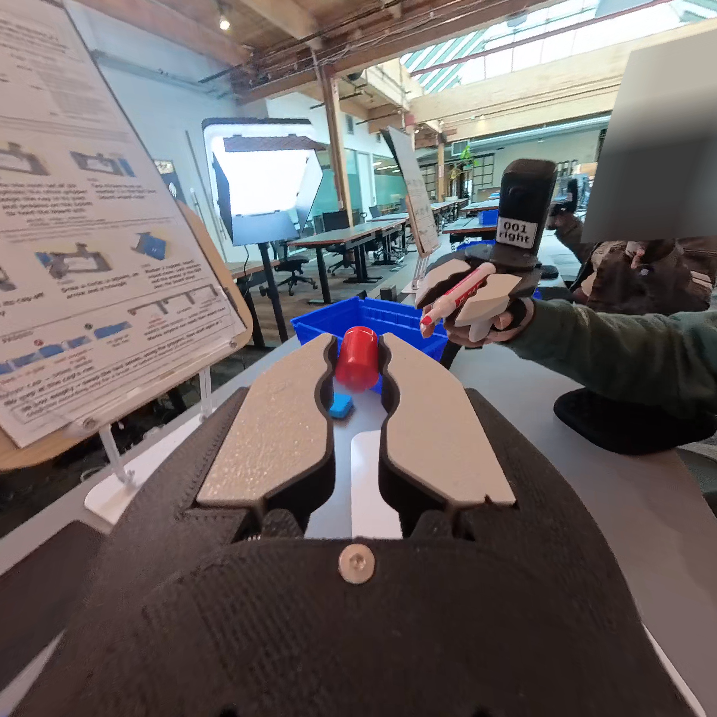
The actual distance between the red cap located at (356,364) and the spot at (618,557) is close to 34.5 cm.
Measured from the camera, the farther of the red cap located at (356,364) and the grey table located at (633,515) is the grey table.
The spot at (273,649) sits 4.1 cm from the camera.
The depth of the marker located at (454,300) is 25.7 cm.
